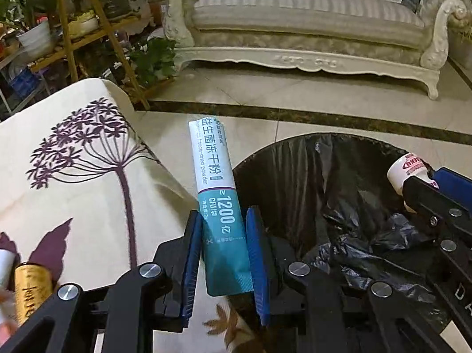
Is the breadth of the teal sachet smaller than 40 mm?
Answer:
Yep.
